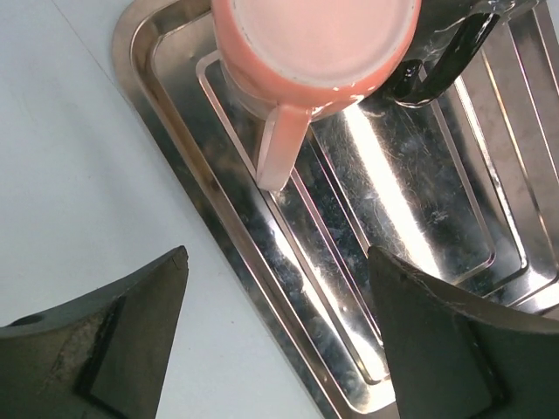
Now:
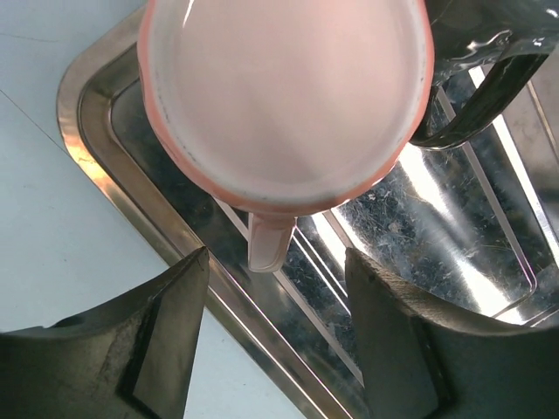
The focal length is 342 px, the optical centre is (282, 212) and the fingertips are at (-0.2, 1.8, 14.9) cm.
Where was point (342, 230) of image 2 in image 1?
[335, 180]
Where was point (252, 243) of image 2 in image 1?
[268, 148]
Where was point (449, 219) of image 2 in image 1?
[424, 183]
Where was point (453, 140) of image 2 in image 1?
[428, 96]
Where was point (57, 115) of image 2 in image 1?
[111, 48]
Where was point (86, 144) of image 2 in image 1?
[135, 75]
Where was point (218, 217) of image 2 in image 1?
[230, 153]
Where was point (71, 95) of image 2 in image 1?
[128, 28]
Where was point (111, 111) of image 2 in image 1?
[156, 49]
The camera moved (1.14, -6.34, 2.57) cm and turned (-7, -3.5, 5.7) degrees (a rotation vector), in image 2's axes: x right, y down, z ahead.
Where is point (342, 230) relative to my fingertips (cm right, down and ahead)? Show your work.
Same point in image 1: (335, 180)
Lens distortion: small
With the camera's turn undone = (335, 180) rotated by (7, 3.5, -5.7) degrees = (352, 130)
Parallax in y = 130 - 230 = -100 px
Pixels from centre = 130 - 212 = -82 px
Depth = (focal length * move down - pixels from centre * move ahead) / parallax = (342 * (-6.34) - (-82) * 2.57) / (-100) = (-2168.28 - (-210.74)) / (-100) = -1957.54 / (-100) = 19.6 cm
Right of the camera = (x - centre x) * depth / focal length = (342 - 282) * 19.6 / 342 = 3.4 cm
Down from the camera = (y - centre y) * depth / focal length = (230 - 212) * 19.6 / 342 = 1.0 cm
From the fingertips = (right, down, depth) - fingertips = (3.4, 1.0, 19.6) - (-0.2, 1.8, 14.9) = (3.6, -0.8, 4.7) cm
Between the fingers? no
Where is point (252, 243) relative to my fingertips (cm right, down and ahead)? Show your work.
Same point in image 1: (268, 148)
Lens distortion: small
With the camera's turn undone = (268, 148) rotated by (7, 3.5, -5.7) degrees = (280, 104)
Parallax in y = 104 - 243 = -139 px
Pixels from centre = 104 - 212 = -108 px
Depth = (focal length * move down - pixels from centre * move ahead) / parallax = (342 * (-6.34) - (-108) * 2.57) / (-139) = (-2168.28 - (-277.56)) / (-139) = -1890.72 / (-139) = 13.6 cm
Right of the camera = (x - centre x) * depth / focal length = (252 - 282) * 13.6 / 342 = -1.2 cm
Down from the camera = (y - centre y) * depth / focal length = (243 - 212) * 13.6 / 342 = 1.2 cm
From the fingertips = (right, down, depth) - fingertips = (-1.2, 1.2, 13.6) - (-0.2, 1.8, 14.9) = (-1.0, -0.6, -1.3) cm
Between the fingers? maybe
